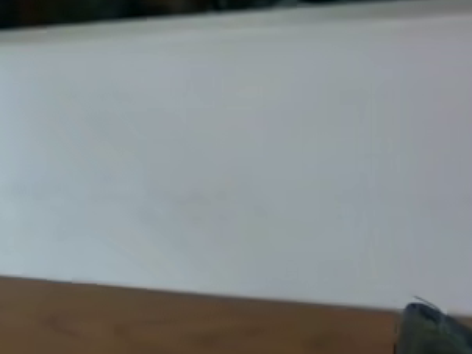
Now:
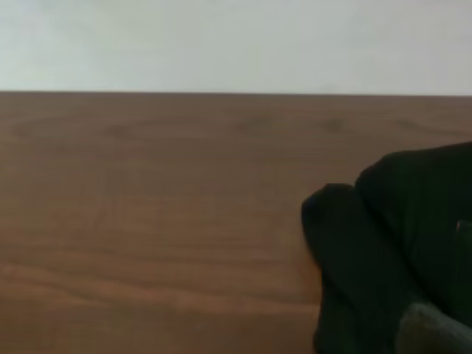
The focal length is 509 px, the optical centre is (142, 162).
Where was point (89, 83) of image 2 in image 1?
[178, 287]
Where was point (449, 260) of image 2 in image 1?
out of view
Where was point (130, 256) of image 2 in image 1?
out of view
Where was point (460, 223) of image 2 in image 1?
out of view
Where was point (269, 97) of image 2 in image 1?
[340, 313]
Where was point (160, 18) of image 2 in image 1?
[241, 238]
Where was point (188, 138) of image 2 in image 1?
out of view
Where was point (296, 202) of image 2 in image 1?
out of view
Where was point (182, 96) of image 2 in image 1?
[259, 304]
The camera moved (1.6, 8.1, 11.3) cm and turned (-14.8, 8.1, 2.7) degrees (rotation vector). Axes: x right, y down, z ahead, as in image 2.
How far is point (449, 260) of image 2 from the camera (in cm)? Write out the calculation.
Match in image 1: out of view, so can't triangulate
Estimated depth ~ 29.2 cm
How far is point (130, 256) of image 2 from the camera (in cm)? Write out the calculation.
Match in image 1: out of view, so can't triangulate
Estimated depth ~ 36.9 cm
